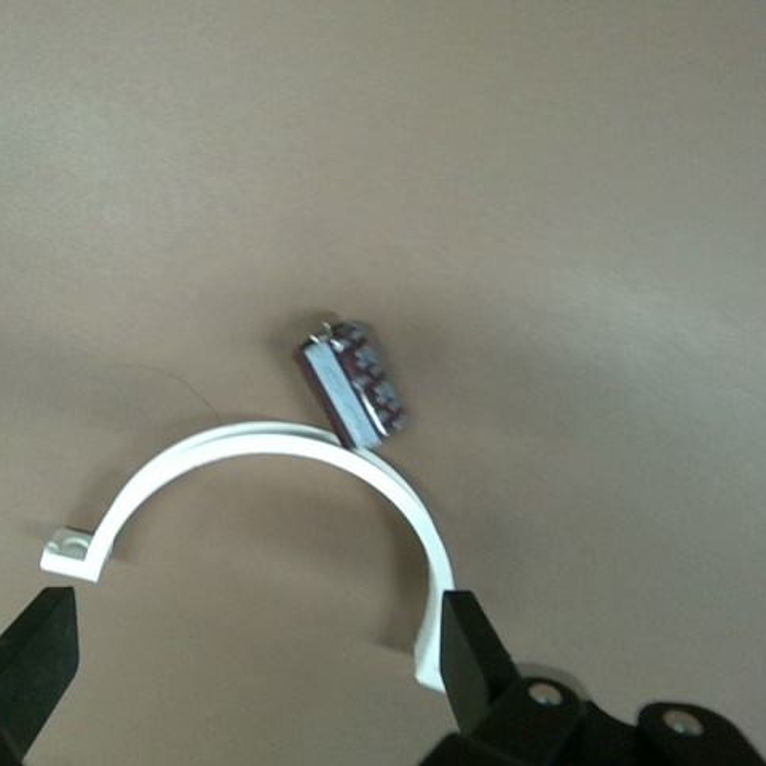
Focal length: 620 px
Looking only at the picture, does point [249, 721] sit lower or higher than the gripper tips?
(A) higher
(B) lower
B
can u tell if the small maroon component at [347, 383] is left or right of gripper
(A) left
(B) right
B
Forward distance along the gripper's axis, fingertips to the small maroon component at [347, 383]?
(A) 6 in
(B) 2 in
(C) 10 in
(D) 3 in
D
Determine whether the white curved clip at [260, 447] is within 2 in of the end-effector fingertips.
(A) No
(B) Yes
A
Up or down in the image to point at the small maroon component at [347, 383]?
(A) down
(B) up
B
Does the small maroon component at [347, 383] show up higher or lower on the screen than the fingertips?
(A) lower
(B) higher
B
